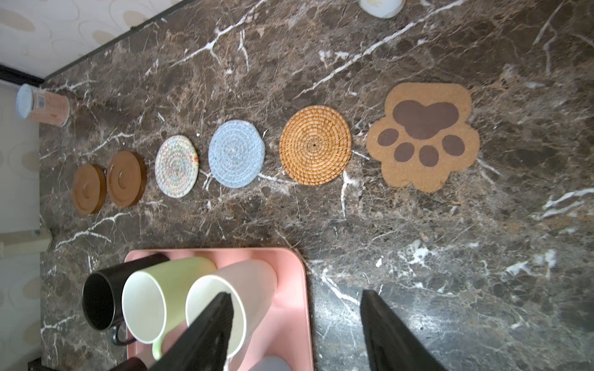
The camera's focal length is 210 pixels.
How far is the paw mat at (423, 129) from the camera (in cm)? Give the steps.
Physical size ≈ 12.0 cm
Edge pixels: (422, 190), (424, 83)
Size in pixels = √((424 − 422)² + (190 − 83)²) = 107 px
Distance = focal length × physical size ÷ size in pixels = 210 × 12.0 ÷ 107 = 23.6 cm
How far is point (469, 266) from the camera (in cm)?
23.4
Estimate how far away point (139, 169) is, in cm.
41.2
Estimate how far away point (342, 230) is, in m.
0.283
